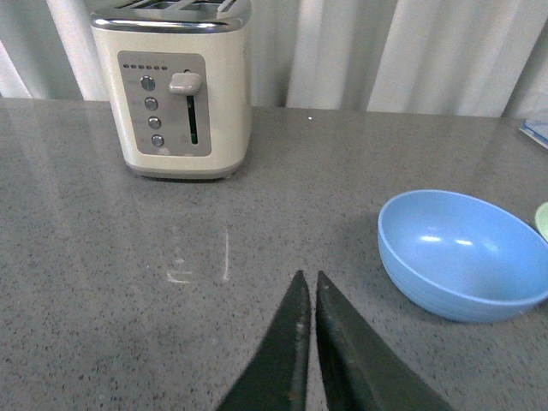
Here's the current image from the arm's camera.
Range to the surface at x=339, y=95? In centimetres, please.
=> ~64.9 centimetres.
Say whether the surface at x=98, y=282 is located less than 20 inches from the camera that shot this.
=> Yep.
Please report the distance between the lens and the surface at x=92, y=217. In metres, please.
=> ~0.363 metres.
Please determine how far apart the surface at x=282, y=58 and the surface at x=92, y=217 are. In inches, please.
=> ~17.3 inches.
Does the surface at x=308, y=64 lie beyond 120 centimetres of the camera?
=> Nope.
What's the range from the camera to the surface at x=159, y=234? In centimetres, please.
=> ~34.5 centimetres.
